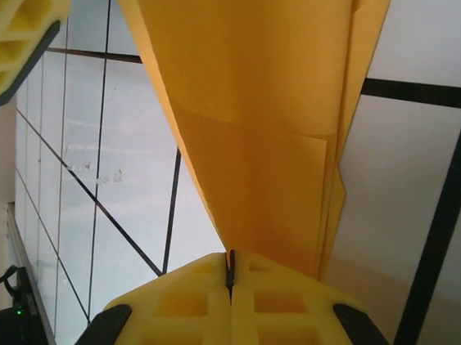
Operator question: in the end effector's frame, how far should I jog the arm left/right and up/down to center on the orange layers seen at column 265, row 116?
right 0.4 inches / up 1.6 inches
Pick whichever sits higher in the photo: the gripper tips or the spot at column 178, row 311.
the gripper tips
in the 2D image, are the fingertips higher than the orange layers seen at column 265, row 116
no
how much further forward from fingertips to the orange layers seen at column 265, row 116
0.6 inches
